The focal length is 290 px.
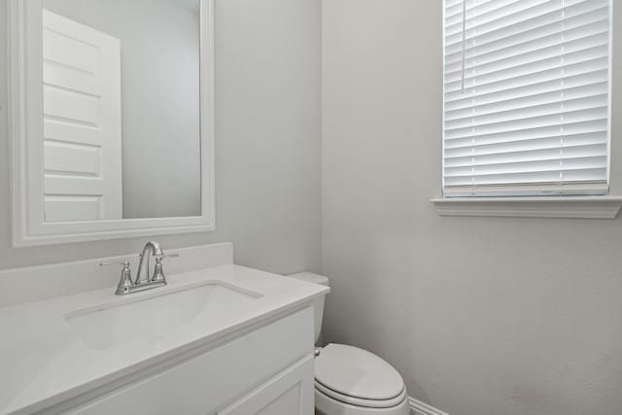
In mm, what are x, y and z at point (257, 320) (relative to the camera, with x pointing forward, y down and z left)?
(687, 270, 129)

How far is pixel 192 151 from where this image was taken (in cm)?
115

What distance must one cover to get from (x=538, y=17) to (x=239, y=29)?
1.18 metres

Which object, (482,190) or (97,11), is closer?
(97,11)

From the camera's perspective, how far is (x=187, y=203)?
113 centimetres

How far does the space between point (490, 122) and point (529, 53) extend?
0.26 metres

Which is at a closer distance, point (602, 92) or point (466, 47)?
point (602, 92)

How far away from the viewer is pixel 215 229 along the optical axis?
3.96ft

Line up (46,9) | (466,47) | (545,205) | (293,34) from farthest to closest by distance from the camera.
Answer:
(293,34) → (466,47) → (545,205) → (46,9)

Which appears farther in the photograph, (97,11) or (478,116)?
(478,116)

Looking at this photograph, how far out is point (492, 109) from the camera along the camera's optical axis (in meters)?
1.16

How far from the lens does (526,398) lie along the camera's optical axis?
109 cm

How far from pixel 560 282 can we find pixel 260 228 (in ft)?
3.95

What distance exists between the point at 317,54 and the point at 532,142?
3.96 ft

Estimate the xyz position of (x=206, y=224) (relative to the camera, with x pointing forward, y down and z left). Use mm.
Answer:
(1169, 71, 426)

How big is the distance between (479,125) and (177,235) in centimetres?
129

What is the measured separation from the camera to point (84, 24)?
2.93ft

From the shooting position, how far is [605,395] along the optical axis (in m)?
0.96

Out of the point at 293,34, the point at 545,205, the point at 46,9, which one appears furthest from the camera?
the point at 293,34

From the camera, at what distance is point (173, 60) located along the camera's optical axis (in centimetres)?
109

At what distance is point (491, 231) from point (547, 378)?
0.56m

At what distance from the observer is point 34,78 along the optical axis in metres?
0.79

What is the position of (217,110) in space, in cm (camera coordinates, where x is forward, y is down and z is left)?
(121, -41, 40)
